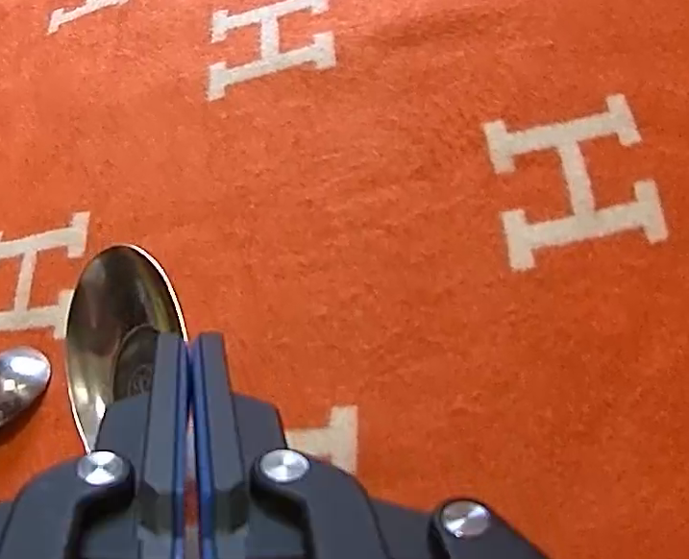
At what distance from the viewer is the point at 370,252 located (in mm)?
155

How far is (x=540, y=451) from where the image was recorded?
128mm

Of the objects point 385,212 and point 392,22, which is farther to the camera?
point 392,22

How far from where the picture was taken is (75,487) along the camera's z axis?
0.073 metres

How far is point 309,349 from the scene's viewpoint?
0.488 feet

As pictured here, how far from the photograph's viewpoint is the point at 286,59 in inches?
7.28

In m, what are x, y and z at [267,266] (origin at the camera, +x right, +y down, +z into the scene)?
(-0.021, -0.004, 0.160)

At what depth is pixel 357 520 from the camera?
0.076 metres

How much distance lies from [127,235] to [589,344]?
137 mm

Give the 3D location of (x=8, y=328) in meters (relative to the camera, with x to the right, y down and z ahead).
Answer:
(-0.109, 0.019, 0.170)

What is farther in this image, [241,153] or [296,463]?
[241,153]

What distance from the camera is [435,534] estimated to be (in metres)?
0.078

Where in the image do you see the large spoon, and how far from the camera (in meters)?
(112, 314), 0.137 meters

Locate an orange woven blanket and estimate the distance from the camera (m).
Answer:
(377, 132), 0.168 m

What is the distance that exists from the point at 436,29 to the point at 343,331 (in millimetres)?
101

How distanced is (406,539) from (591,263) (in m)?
0.090

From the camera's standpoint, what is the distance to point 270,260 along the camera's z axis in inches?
6.31

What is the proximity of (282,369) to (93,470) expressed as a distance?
2.92 inches

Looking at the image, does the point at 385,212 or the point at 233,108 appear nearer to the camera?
the point at 385,212
